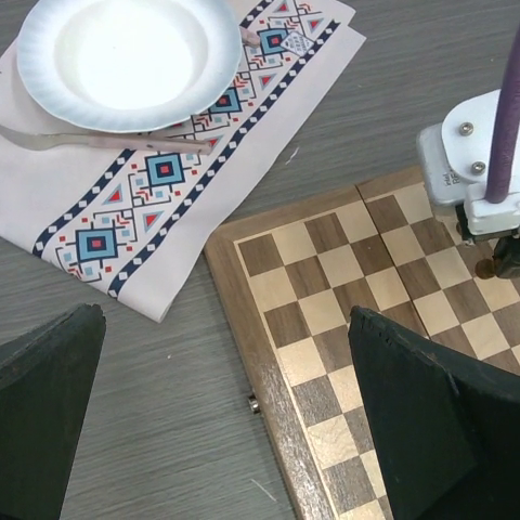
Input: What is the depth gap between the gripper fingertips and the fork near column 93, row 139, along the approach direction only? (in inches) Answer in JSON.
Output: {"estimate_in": 10.3}
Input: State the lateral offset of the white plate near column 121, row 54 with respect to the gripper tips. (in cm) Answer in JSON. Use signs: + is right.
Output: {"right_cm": -10.7}
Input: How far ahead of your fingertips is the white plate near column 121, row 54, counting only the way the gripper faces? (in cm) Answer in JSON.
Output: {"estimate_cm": 34.8}
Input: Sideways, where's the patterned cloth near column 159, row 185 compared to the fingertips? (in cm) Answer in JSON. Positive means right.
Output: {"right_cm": -6.4}
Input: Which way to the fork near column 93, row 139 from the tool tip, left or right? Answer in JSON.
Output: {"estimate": "left"}
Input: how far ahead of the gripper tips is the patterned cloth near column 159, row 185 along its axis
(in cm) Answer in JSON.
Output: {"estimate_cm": 22.4}
